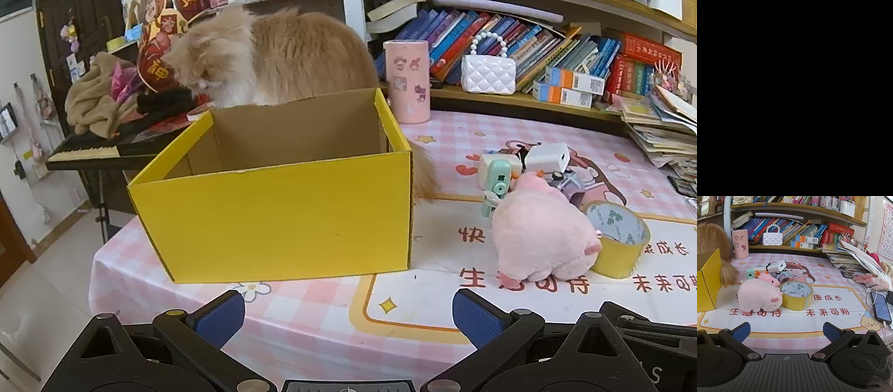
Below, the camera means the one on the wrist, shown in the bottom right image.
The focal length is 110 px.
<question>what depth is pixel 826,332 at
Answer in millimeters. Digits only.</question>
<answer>122</answer>
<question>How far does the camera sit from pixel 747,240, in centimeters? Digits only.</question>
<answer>53.6</answer>
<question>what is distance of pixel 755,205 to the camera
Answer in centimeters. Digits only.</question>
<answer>50.3</answer>
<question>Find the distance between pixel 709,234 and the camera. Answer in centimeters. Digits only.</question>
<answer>36.1</answer>
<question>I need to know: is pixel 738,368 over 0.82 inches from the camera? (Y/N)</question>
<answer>Y.</answer>
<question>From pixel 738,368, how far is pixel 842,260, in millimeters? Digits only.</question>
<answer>615</answer>
